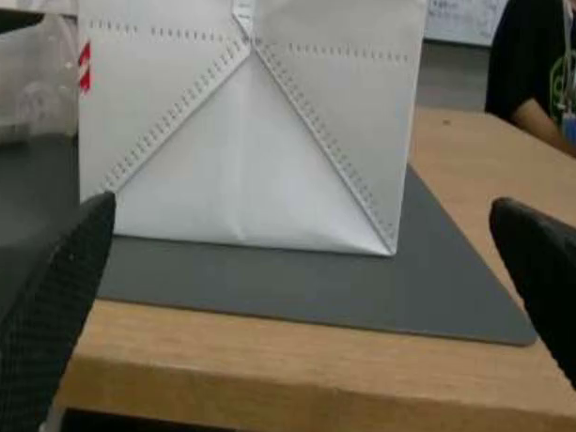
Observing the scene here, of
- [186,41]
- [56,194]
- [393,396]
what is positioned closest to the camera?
[393,396]

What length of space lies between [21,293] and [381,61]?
0.214 m

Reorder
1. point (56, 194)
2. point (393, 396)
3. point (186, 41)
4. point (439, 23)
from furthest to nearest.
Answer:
point (439, 23) → point (56, 194) → point (186, 41) → point (393, 396)

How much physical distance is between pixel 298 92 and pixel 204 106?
5.3 centimetres

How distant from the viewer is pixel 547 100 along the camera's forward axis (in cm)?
162.8

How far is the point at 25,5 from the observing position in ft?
2.577

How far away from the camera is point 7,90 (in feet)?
1.220

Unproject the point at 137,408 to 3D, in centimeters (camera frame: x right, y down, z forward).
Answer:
(-6.4, 6.1, 19.4)

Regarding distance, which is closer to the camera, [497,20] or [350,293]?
[350,293]

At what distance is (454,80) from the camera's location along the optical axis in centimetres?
288.1

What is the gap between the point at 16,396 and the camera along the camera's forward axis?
75 millimetres

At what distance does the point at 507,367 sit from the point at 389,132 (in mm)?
108

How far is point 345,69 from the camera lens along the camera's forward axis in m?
0.253

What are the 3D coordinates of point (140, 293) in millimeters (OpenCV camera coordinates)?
(-74, 29, 226)

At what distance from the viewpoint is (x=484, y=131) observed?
2.267 ft

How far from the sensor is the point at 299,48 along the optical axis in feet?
0.819

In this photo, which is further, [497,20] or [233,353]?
[497,20]

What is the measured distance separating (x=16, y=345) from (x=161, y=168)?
19.2 centimetres

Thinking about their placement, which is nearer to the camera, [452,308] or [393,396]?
[393,396]

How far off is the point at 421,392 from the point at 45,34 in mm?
378

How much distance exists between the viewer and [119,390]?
0.191 metres

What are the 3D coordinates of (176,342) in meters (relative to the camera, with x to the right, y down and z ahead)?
(-0.049, 0.041, 0.201)

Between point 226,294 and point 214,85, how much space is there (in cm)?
8.7
